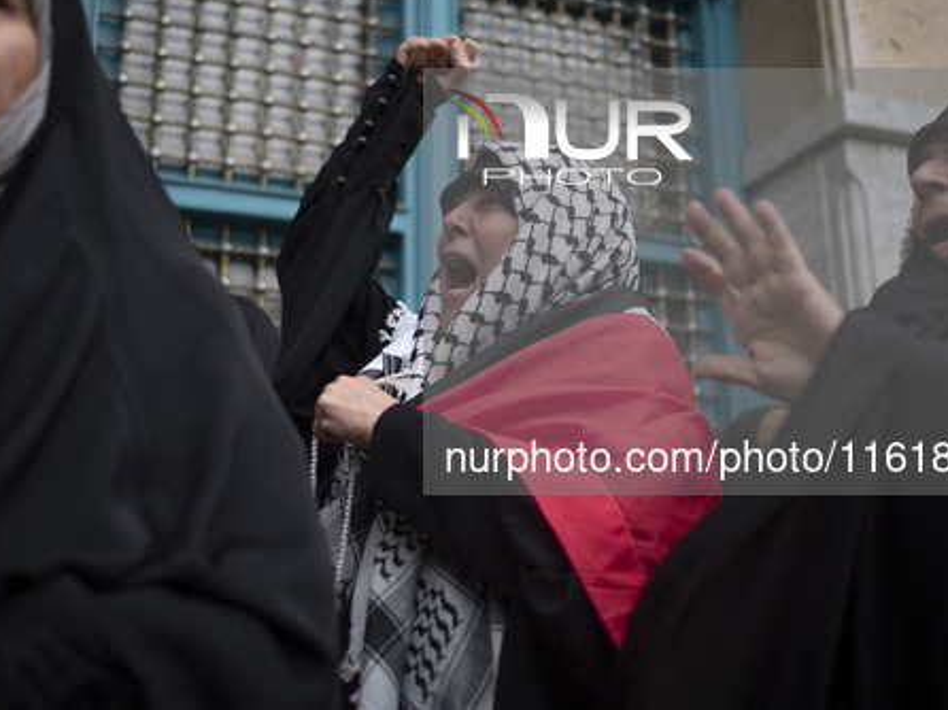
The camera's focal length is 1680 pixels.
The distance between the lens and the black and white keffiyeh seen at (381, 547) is 1937 mm.
